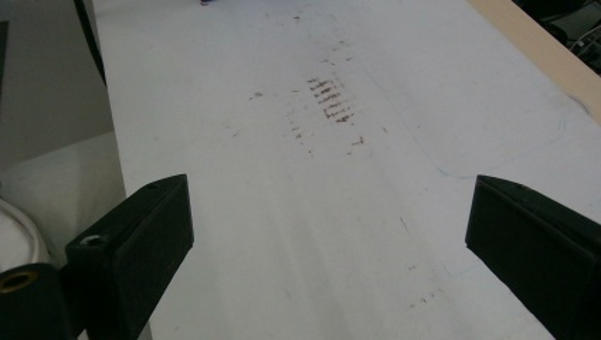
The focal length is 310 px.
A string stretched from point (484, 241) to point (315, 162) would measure 236 mm.
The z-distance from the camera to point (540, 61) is 405 mm.
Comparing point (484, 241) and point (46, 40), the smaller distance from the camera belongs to point (484, 241).
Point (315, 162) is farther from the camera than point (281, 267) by 48 mm.
